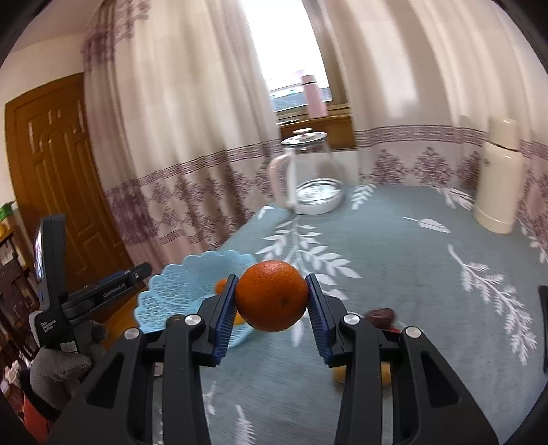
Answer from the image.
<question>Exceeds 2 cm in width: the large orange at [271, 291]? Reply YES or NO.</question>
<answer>YES</answer>
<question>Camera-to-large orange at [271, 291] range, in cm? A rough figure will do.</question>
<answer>About 10 cm.</answer>
